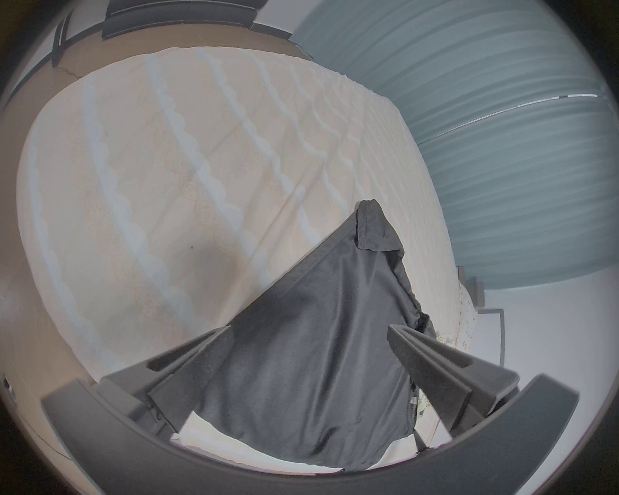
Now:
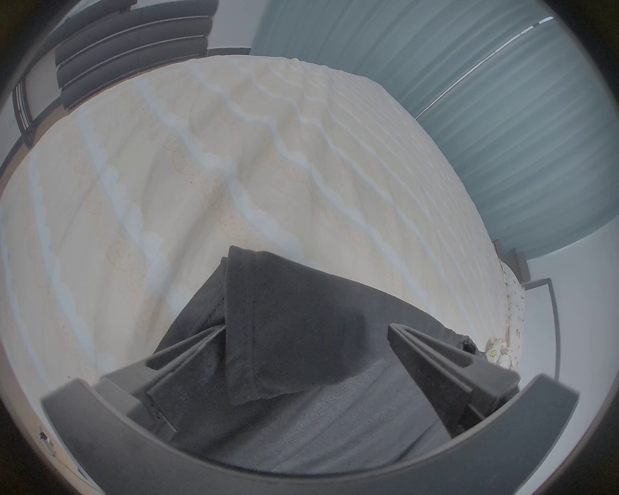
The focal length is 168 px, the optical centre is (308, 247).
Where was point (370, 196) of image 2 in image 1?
[378, 196]
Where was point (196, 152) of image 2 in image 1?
[303, 140]
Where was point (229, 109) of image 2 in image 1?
[314, 116]
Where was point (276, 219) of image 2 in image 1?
[339, 192]
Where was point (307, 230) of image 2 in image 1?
[350, 202]
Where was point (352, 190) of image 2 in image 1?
[369, 189]
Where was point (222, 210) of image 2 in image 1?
[318, 178]
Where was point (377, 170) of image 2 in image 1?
[383, 182]
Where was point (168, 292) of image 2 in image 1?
[295, 208]
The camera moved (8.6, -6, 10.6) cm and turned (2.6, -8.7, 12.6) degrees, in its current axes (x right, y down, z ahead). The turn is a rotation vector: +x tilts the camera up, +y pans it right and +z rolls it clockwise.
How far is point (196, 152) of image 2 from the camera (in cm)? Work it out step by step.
In image 1: (303, 140)
Lens distortion: too large to triangulate
Depth by eye ≈ 11.1 cm
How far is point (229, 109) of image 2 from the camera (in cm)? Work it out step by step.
In image 1: (314, 116)
Lens distortion: too large to triangulate
Depth by eye ≈ 13.9 cm
